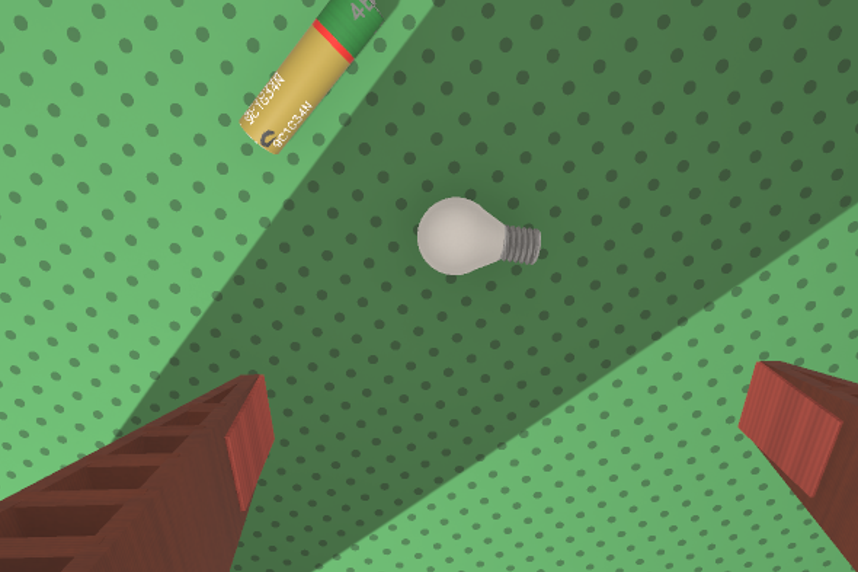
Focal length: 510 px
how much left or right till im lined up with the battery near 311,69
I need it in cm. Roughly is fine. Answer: left 5 cm
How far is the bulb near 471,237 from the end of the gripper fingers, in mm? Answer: 58 mm
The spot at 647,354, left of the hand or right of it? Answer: right
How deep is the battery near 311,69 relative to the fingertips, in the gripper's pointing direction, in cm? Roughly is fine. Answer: 6 cm
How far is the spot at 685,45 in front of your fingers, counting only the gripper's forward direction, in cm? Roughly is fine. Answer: 8 cm
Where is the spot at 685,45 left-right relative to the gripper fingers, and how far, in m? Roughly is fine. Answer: right 0.06 m
